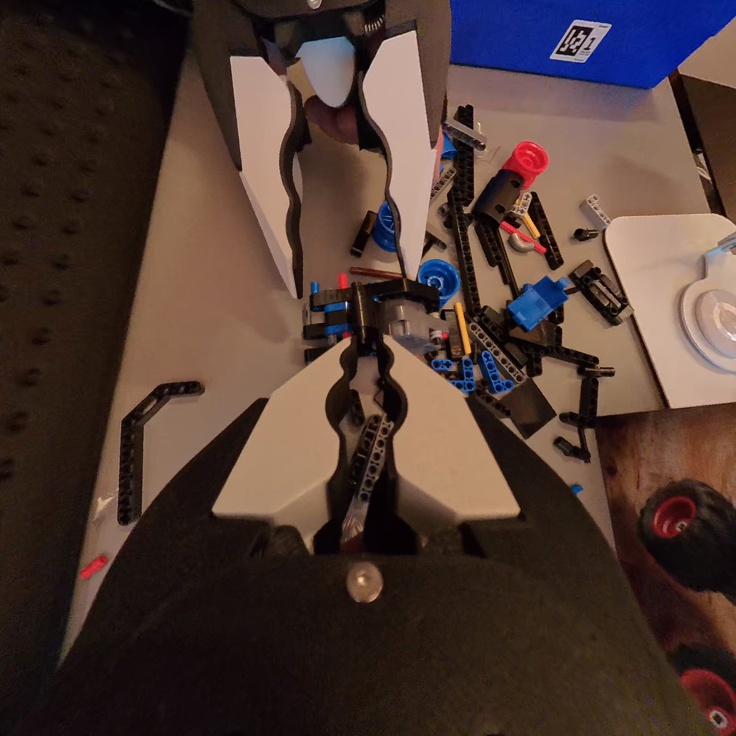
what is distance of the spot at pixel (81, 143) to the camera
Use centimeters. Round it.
~19 cm
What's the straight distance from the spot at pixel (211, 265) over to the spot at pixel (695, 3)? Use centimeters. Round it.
~46 cm
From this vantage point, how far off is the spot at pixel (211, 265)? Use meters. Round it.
~0.20 m
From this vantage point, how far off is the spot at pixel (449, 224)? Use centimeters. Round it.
~24 cm
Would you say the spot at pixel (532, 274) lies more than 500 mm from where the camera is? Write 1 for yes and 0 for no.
0
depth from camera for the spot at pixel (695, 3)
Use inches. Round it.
~10 in
